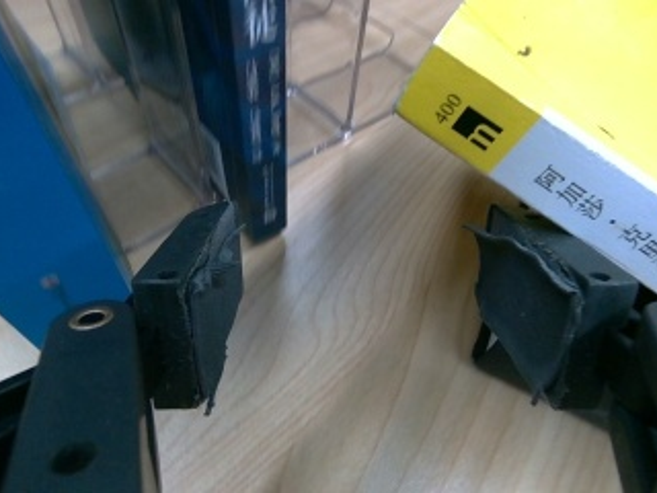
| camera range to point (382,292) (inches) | 6.9 |
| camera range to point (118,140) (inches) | 8.3 |
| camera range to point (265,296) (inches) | 6.7 |
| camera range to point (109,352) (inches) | 2.6 |
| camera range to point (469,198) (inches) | 8.4 |
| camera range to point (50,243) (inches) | 4.0 |
